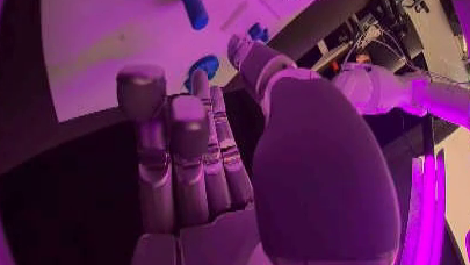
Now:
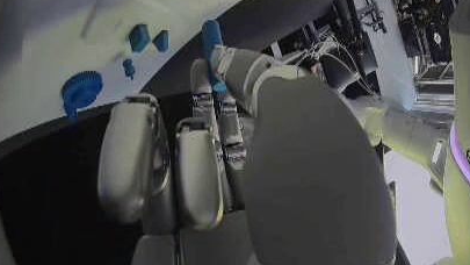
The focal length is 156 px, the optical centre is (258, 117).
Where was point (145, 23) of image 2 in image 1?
[259, 23]
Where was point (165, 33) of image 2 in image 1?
[267, 29]
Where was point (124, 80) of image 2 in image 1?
[227, 68]
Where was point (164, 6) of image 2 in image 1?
[271, 12]
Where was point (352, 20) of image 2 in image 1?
[391, 5]
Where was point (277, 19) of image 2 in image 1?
[330, 15]
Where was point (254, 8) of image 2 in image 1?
[316, 10]
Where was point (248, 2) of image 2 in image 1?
[313, 6]
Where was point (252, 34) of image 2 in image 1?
[312, 30]
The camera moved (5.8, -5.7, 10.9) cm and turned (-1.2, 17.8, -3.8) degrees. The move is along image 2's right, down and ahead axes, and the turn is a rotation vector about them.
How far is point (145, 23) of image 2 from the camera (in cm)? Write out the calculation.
Match in image 1: (259, 23)
Lens distortion: too large to triangulate
Depth by eye ≈ 13.6 cm
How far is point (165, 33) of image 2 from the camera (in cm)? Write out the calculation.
Match in image 1: (267, 29)
Lens distortion: too large to triangulate
Depth by eye ≈ 16.9 cm
